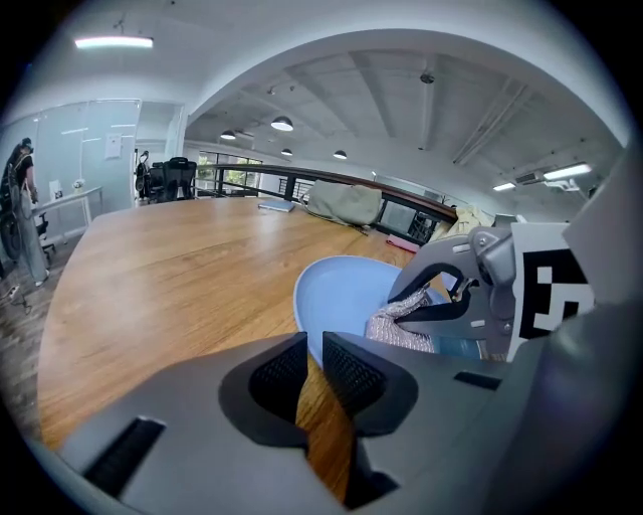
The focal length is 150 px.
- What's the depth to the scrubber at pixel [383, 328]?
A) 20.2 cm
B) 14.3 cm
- B)
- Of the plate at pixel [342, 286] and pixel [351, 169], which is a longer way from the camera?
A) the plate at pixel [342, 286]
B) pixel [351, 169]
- B)
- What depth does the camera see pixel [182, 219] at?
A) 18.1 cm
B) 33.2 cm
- B)
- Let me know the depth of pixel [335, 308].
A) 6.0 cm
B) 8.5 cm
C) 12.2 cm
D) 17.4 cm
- D)
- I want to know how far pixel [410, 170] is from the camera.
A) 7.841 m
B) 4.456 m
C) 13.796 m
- B)
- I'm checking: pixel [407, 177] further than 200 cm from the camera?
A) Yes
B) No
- A)
